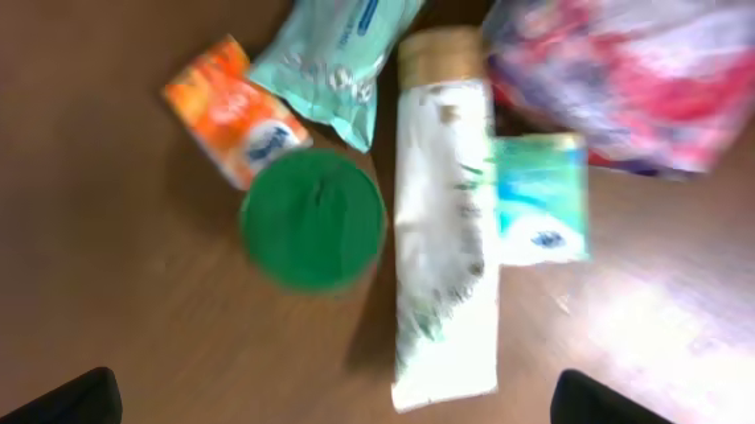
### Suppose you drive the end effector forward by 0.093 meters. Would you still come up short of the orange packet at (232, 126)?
yep

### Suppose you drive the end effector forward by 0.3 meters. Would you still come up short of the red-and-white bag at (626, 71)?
nope

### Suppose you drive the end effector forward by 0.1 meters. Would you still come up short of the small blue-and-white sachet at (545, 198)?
yep

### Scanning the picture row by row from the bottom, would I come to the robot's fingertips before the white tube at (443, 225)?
yep

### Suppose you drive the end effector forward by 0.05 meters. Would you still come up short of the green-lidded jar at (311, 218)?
yep

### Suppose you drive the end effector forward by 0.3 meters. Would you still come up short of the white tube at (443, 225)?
nope

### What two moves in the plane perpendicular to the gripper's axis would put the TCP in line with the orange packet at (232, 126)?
left 0.062 meters, up 0.024 meters

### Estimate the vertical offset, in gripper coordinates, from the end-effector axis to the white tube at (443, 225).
down 0.031 meters

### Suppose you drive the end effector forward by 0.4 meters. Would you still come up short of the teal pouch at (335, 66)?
nope

